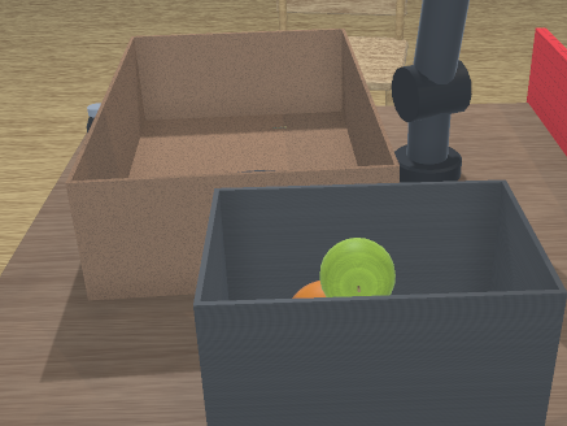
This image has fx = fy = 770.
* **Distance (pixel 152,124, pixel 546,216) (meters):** 0.8
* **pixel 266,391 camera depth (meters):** 0.7
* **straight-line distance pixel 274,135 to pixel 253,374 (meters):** 0.8
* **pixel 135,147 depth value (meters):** 1.4
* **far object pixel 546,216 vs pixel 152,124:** pixel 152,124
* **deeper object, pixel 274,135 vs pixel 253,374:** pixel 274,135
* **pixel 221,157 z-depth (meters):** 1.4
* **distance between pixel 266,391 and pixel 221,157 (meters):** 0.7
